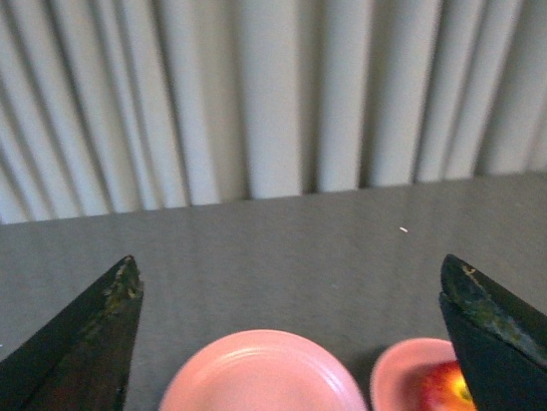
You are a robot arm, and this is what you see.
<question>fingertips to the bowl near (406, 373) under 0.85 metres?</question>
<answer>Yes.</answer>
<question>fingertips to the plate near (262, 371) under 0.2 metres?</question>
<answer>No.</answer>
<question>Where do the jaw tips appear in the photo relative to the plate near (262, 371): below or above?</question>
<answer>Above.</answer>
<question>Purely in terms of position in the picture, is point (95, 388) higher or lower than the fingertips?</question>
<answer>Lower.</answer>
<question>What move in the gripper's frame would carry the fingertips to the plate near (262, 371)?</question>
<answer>Right: 0.009 metres, down: 0.330 metres and forward: 0.191 metres.</answer>
